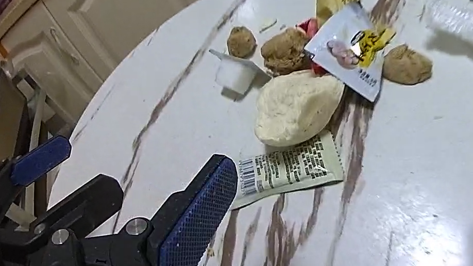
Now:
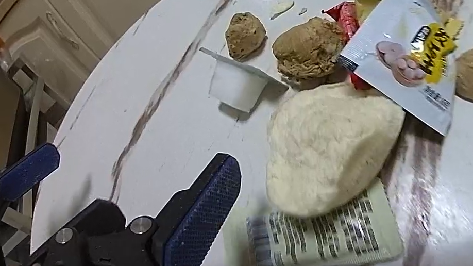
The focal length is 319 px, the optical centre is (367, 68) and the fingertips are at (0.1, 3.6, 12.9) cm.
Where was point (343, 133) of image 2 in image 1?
[303, 91]
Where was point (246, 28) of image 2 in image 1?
[241, 37]
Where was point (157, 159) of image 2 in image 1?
[171, 133]
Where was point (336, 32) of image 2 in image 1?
[303, 37]
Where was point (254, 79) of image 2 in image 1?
[248, 69]
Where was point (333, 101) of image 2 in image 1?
[298, 77]
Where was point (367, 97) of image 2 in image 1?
[321, 77]
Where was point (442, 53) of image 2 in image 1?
[373, 49]
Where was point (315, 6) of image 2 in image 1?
[291, 22]
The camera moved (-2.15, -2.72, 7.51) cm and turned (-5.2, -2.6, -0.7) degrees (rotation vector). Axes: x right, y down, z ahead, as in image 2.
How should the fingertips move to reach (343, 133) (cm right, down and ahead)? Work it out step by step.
Same point in image 1: (303, 91)
Lens distortion: small
With the camera's turn undone = (303, 91) rotated by (5.2, 2.6, 0.7) degrees = (318, 61)
Shift in y = 61 - 133 = -72 px
Pixels from centre = 61 - 68 = -7 px
Depth = (focal length · move down - pixels from centre · move ahead) / shift = (319 · (-2.72) - (-7) · 7.51) / (-72) = (-867.68 - (-52.57)) / (-72) = -815.11 / (-72) = 11.3 cm
Right of the camera = (x - centre x) · depth / focal length = (343 - 367) · 11.3 / 319 = -0.9 cm
Down from the camera = (y - centre y) · depth / focal length = (133 - 68) · 11.3 / 319 = 2.3 cm
From the fingertips = (right, down, depth) - fingertips = (-0.9, 2.3, 11.3) - (0.1, 3.6, 12.9) = (-1.0, -1.3, -1.6) cm
Between the fingers? maybe
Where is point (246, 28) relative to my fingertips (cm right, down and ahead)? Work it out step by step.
Same point in image 1: (241, 37)
Lens distortion: small
With the camera's turn undone = (241, 37) rotated by (5.2, 2.6, 0.7) degrees = (256, 7)
Shift in y = 7 - 28 = -21 px
Pixels from centre = 7 - 68 = -61 px
Depth = (focal length · move down - pixels from centre · move ahead) / shift = (319 · (-2.72) - (-61) · 7.51) / (-21) = (-867.68 - (-458.11)) / (-21) = -409.57 / (-21) = 19.5 cm
Right of the camera ≈ -7.9 cm
Down from the camera ≈ -2.6 cm
From the fingertips = (right, down, depth) - fingertips = (-7.9, -2.6, 19.5) - (0.1, 3.6, 12.9) = (-8.0, -6.2, 6.6) cm
Between the fingers? no
